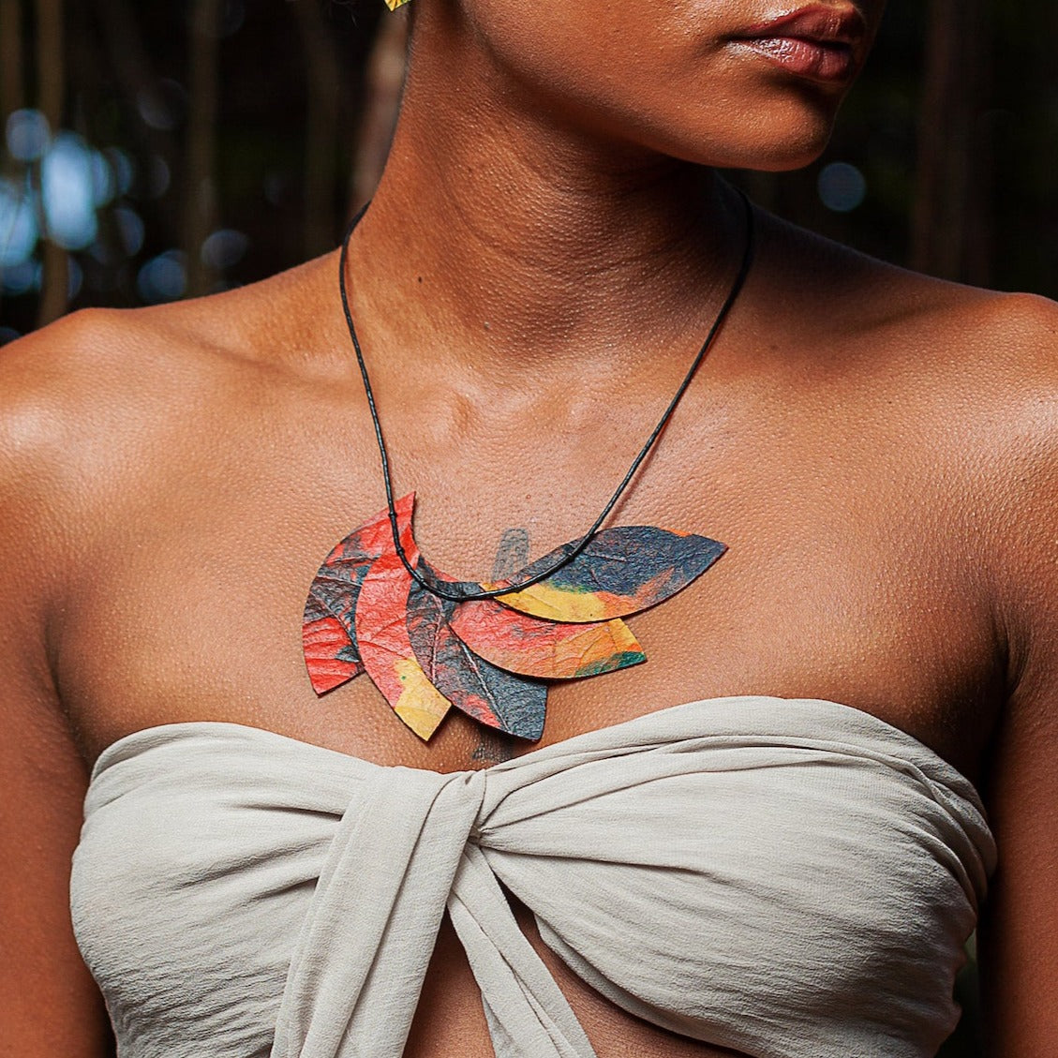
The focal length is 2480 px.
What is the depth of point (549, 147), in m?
0.80
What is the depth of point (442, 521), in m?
0.79
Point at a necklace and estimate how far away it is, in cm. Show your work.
Position in the image: (492, 618)
Endpoints: (310, 678), (707, 538)
Apparent span = √((707 - 310)² + (678 - 538)²) = 421 px
True span ≈ 13.0 cm
Distance from the camera = focal length × true span / apparent span = 2480 × 13.0 / 421 = 76.6 cm
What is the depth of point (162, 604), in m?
0.80
